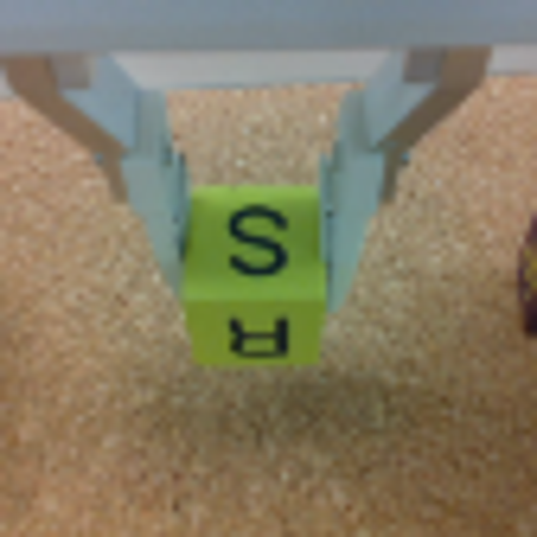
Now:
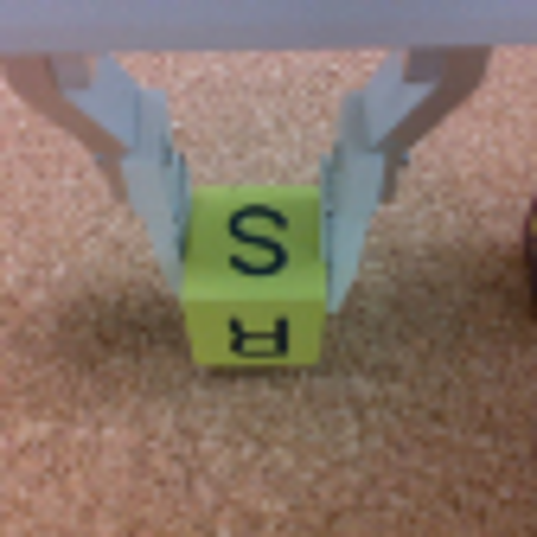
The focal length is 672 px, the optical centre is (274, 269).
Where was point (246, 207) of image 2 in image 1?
moved
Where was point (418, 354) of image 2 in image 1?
[429, 356]
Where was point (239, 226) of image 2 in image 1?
moved
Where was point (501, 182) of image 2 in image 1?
[502, 218]
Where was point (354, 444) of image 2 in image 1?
[377, 423]
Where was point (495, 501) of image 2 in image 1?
[483, 469]
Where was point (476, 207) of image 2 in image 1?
[480, 239]
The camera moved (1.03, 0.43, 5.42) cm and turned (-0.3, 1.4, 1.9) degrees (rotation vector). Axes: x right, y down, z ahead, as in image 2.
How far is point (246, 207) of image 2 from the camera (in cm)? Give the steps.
Same point in image 1: it moved, so can't triangulate
Depth by eye ≈ 17.9 cm
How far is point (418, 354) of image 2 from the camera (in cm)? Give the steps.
Same point in image 1: (429, 356)
Lens distortion: small
With the camera's turn undone = (429, 356) rotated by (0.3, -1.4, -1.9) degrees = (414, 347)
Shift in y = 347 - 354 = -7 px, too small to triangulate
Depth by eye ≈ 19.3 cm
